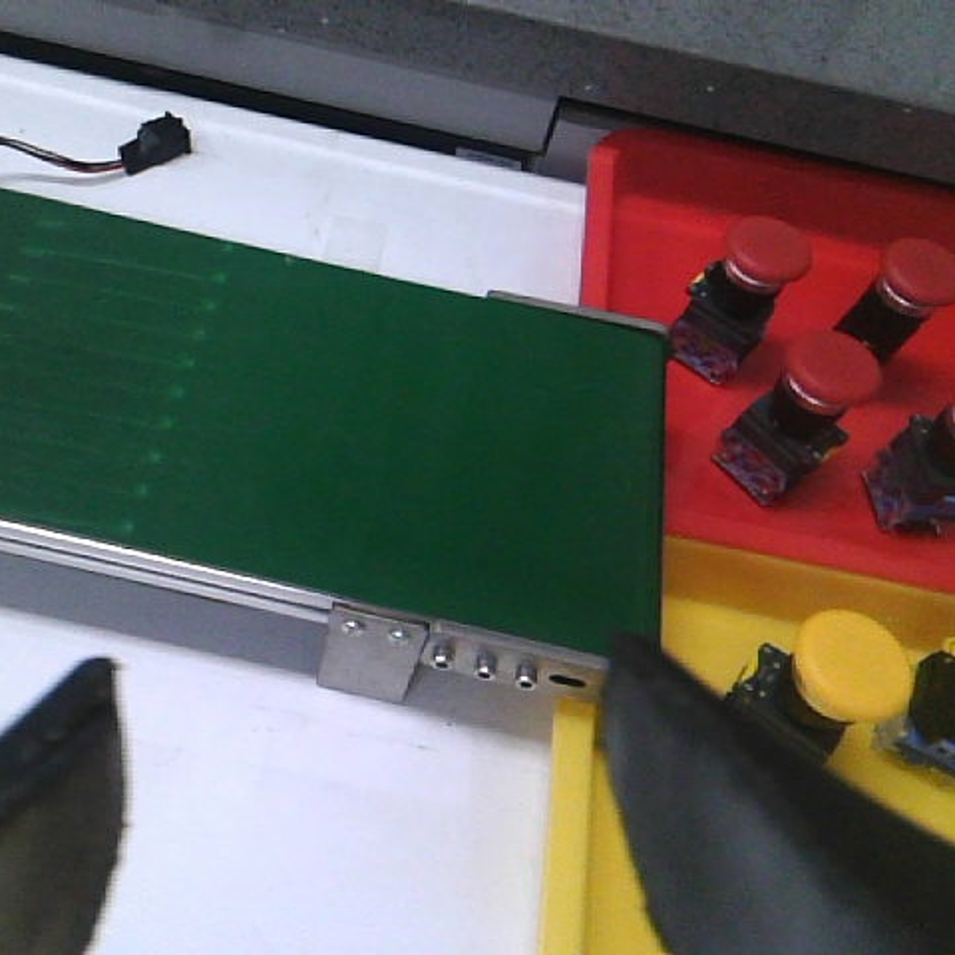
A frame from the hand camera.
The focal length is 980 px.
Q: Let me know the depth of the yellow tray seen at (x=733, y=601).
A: 40.9 centimetres
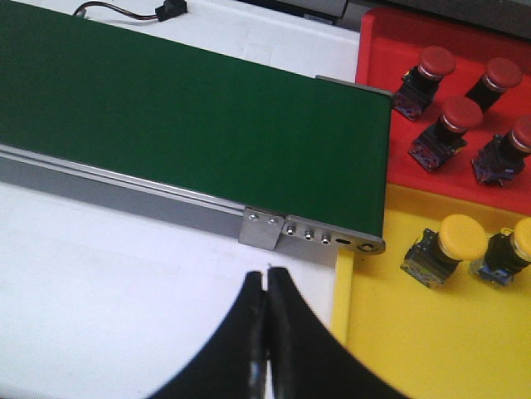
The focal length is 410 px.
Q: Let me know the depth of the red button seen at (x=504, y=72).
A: 41.5 centimetres
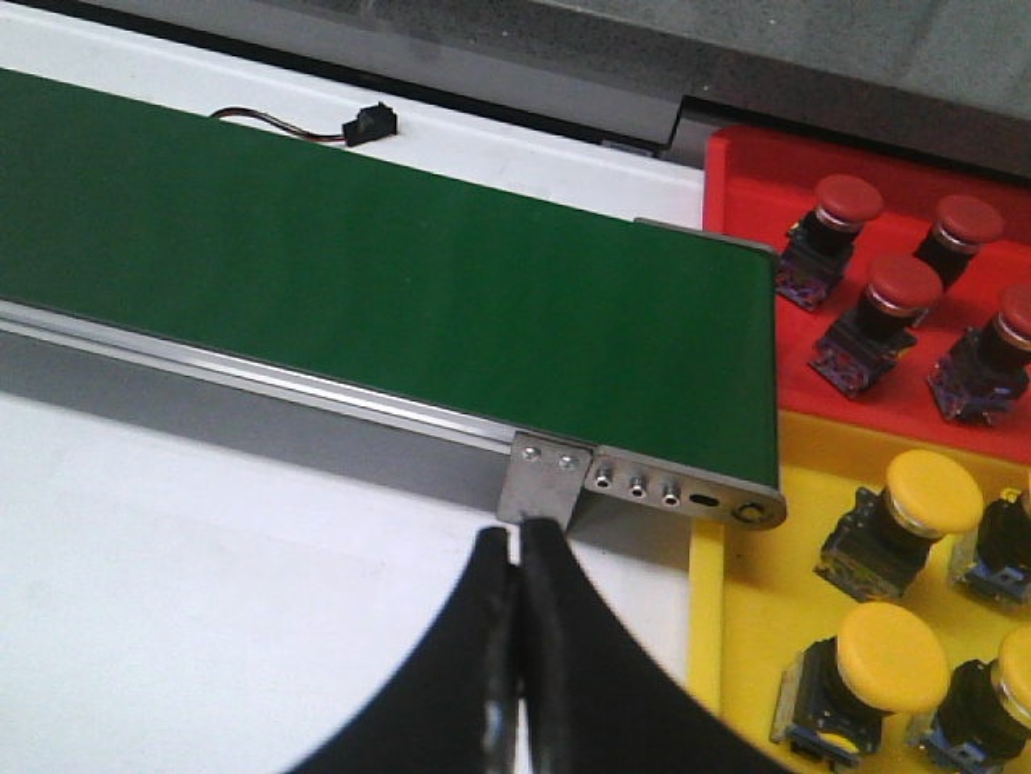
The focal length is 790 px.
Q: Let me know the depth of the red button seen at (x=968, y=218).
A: 44.5 centimetres
